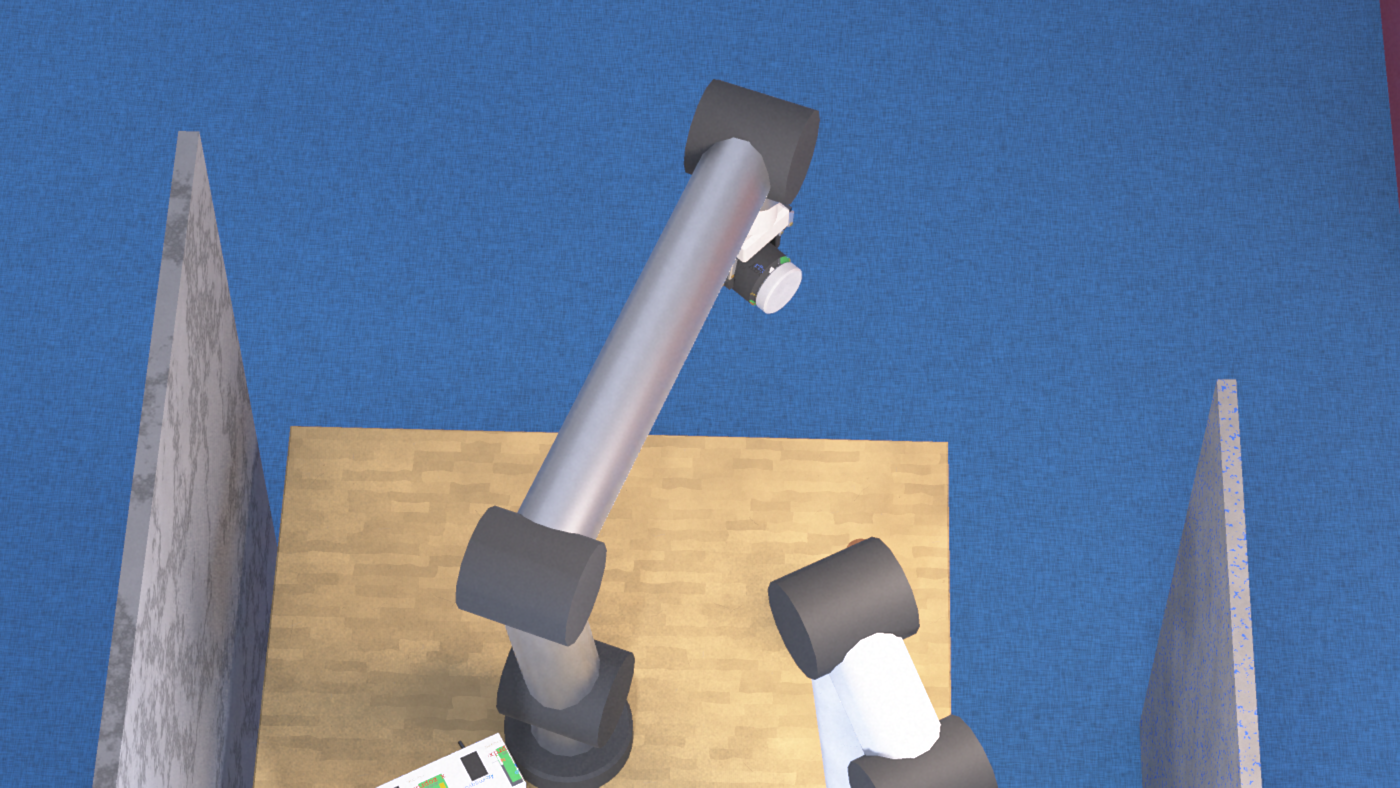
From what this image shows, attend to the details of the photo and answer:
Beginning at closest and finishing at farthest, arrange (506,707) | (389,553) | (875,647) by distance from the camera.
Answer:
(875,647), (506,707), (389,553)

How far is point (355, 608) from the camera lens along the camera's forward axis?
12.363 ft

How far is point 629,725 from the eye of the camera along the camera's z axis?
3.66 meters

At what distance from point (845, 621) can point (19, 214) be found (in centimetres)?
198.7

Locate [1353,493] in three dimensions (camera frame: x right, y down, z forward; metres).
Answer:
(0.831, 0.127, 4.611)

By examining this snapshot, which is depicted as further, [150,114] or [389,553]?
[150,114]

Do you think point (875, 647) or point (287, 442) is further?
point (287, 442)

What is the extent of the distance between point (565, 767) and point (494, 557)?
44.1 cm

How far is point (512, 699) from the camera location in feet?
11.66

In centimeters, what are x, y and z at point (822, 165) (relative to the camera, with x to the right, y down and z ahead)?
(16.5, -30.8, 488.9)

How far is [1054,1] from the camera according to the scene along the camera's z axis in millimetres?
5043

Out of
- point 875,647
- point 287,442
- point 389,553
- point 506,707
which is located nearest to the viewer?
point 875,647

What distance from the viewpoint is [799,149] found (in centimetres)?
357.9

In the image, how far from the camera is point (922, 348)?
4.73 metres

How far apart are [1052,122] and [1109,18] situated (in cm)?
20.1

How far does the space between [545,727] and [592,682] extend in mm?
85

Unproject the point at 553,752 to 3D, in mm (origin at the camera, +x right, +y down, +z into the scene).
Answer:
(-147, 359, 3635)

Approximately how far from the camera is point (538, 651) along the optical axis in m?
3.38

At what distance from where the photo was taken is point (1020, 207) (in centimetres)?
485.2

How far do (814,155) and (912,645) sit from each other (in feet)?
4.24

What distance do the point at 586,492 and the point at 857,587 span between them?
0.28 meters

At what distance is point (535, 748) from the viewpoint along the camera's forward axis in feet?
11.95
